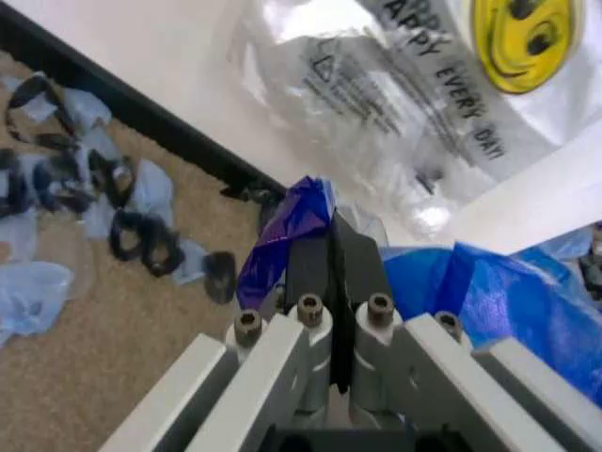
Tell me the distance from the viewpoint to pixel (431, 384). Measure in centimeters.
That's 6.9 cm.

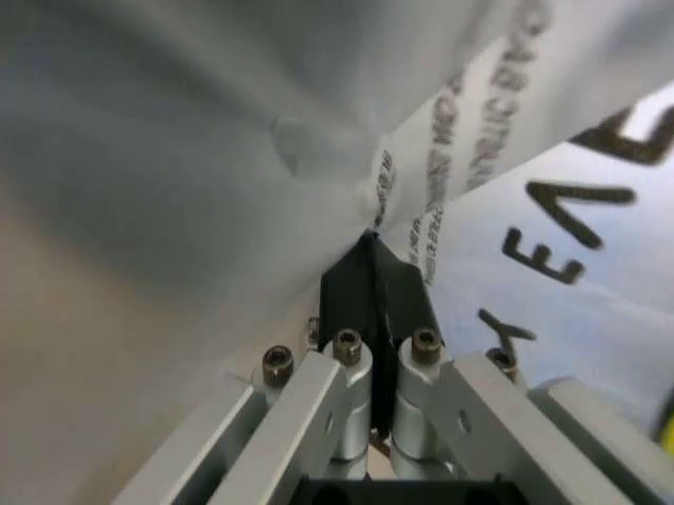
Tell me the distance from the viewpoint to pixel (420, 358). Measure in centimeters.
That's 9.0 cm.

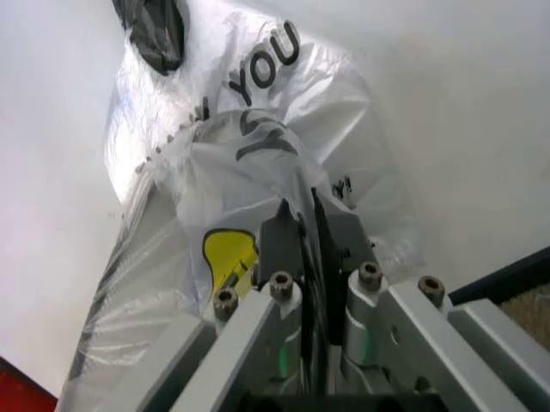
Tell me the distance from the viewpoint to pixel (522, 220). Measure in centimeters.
That's 40.0 cm.

